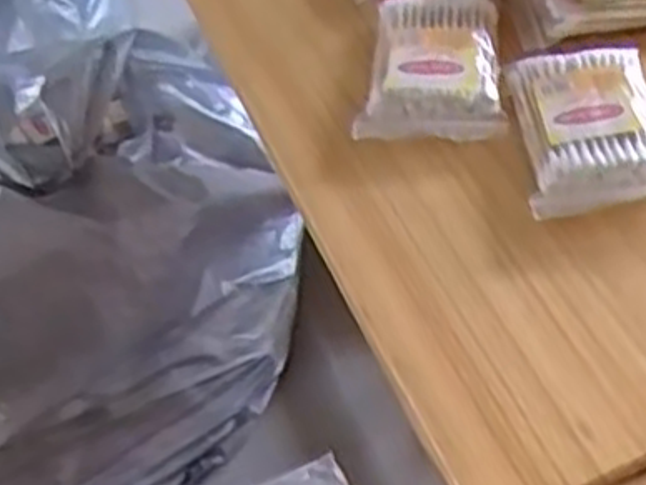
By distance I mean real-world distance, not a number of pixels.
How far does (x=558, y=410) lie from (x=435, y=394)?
0.04m

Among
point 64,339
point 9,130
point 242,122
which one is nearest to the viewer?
point 64,339

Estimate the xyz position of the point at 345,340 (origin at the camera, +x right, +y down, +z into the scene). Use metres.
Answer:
(0.022, 0.092, 0.999)

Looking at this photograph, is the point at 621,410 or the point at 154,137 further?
the point at 154,137

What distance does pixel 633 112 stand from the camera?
1.376 ft

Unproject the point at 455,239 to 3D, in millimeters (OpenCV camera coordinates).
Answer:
(52, -1, 411)

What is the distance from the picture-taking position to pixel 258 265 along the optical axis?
984mm

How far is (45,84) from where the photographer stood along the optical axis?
914mm

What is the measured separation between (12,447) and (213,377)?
16.9cm

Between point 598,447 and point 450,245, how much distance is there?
10.2 centimetres

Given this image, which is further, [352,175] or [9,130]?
[9,130]

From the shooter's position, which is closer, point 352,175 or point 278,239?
point 352,175

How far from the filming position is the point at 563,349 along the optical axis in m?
0.37

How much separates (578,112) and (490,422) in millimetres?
141

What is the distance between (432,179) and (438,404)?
10.6 centimetres

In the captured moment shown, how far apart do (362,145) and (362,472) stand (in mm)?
542

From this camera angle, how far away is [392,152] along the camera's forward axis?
45.0 cm

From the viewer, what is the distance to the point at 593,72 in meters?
0.44

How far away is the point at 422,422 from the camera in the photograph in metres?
0.37

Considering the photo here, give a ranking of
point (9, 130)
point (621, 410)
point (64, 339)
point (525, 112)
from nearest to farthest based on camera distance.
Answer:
point (621, 410) < point (525, 112) < point (64, 339) < point (9, 130)

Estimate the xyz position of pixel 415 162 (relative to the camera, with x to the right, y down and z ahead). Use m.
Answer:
(0.039, -0.034, 0.445)

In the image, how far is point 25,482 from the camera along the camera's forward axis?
87.2 centimetres

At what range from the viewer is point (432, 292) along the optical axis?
0.40m
